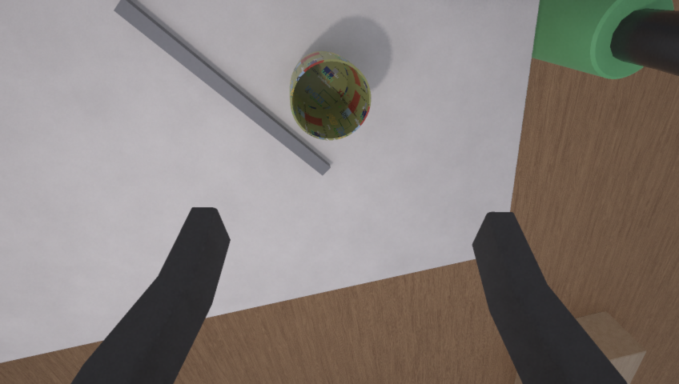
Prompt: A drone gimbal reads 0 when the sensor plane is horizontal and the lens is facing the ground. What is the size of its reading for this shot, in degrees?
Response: 31

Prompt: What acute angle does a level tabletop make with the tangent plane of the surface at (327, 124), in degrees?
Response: 87

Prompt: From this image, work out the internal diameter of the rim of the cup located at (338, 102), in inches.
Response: 2.5

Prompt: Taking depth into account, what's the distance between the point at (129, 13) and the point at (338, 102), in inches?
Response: 7.7

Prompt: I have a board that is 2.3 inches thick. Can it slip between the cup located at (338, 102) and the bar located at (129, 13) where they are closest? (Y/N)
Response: N

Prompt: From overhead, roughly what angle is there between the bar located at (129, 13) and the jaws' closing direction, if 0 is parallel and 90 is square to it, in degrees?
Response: 45

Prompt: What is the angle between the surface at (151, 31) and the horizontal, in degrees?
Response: 0

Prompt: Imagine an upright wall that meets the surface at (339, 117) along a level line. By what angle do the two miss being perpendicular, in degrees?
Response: 86

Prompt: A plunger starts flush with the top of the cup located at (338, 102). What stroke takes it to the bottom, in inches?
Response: 2.9

